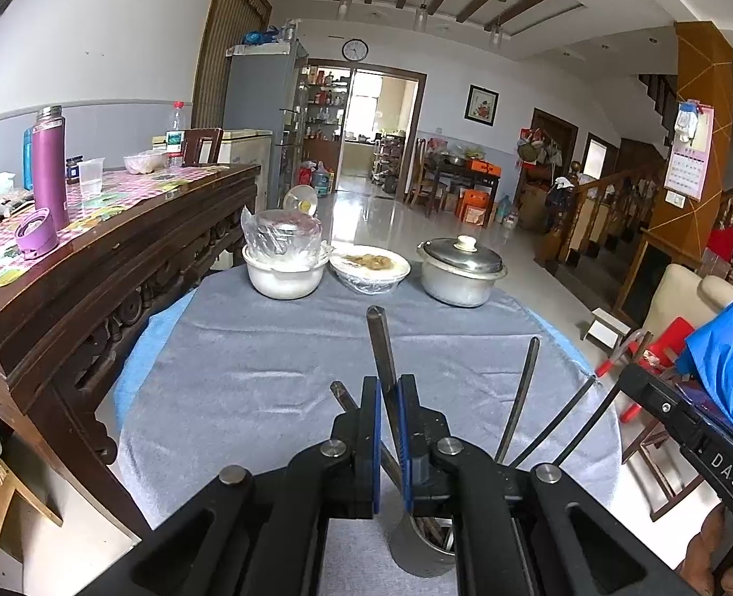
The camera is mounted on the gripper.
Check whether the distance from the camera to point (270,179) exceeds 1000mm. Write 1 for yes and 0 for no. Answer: 1
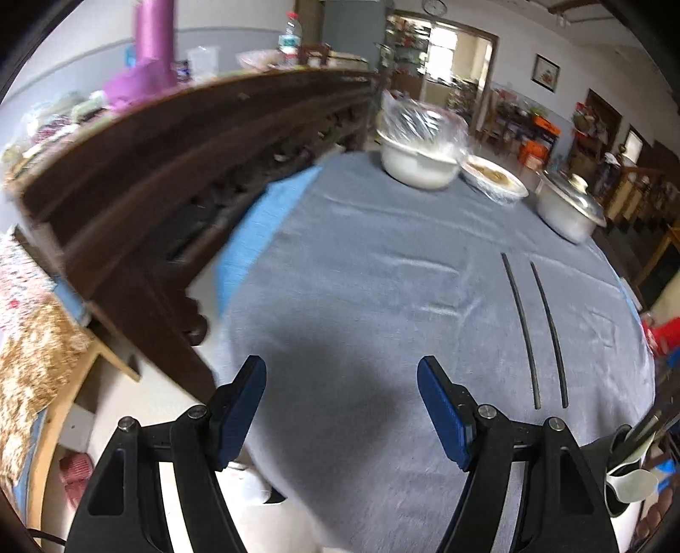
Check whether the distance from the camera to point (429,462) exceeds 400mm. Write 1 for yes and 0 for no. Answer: 0
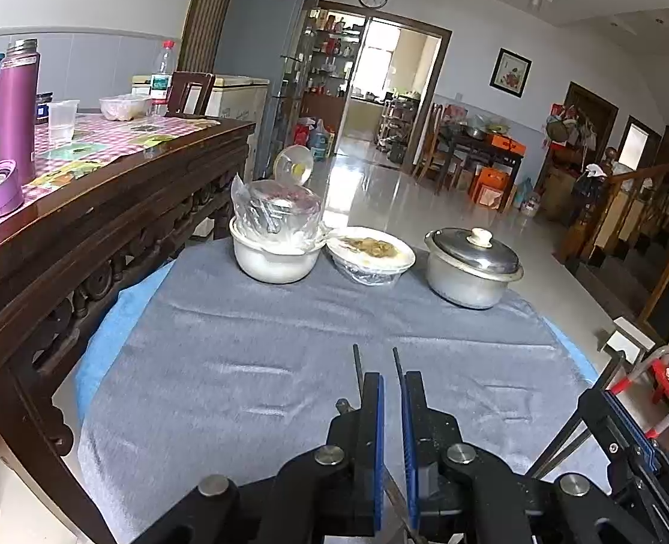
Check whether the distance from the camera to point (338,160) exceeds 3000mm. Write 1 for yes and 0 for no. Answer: 1
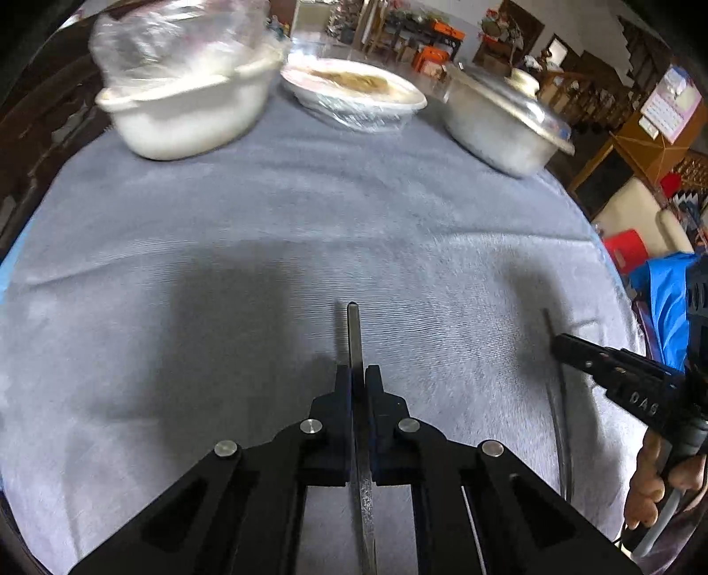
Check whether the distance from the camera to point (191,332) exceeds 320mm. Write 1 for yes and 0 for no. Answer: 0
